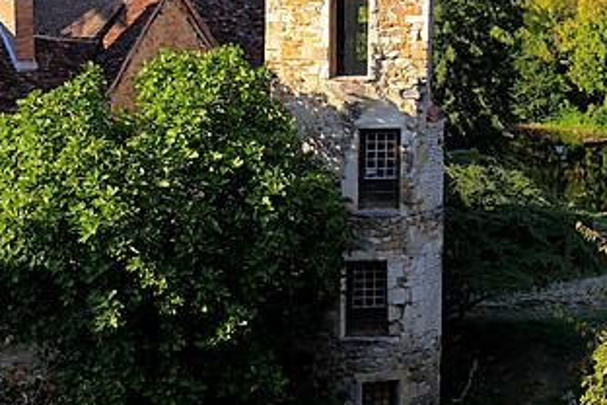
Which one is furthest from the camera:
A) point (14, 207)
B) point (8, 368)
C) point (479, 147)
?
point (479, 147)

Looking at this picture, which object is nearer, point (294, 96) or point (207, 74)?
point (207, 74)

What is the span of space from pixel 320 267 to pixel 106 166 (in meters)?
3.80

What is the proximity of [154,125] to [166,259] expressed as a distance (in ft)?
6.42

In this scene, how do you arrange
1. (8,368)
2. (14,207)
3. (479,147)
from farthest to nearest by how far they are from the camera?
1. (479,147)
2. (8,368)
3. (14,207)

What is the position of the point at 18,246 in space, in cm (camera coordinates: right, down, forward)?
(-370, 56, 1359)

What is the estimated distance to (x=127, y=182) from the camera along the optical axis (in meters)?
13.5

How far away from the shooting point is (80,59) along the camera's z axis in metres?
22.1

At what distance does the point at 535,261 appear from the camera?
21723 millimetres

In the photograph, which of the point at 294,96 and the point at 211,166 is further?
the point at 294,96

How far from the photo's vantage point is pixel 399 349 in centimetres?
1835

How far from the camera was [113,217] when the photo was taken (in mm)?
13219

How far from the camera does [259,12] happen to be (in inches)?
1107

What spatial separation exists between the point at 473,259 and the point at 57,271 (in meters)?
10.2

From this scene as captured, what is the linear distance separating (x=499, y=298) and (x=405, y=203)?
8849mm

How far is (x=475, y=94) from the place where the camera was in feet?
93.0

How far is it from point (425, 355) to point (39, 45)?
10465mm

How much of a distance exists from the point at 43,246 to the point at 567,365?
12.5 m

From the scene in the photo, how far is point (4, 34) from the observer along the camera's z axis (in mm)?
21081

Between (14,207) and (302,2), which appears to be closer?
(14,207)

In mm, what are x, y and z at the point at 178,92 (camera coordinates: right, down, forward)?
(-1786, -1569, 14630)

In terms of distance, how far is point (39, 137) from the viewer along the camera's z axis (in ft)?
45.8

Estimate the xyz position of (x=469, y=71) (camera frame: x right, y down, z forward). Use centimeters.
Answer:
(464, -366, 2824)
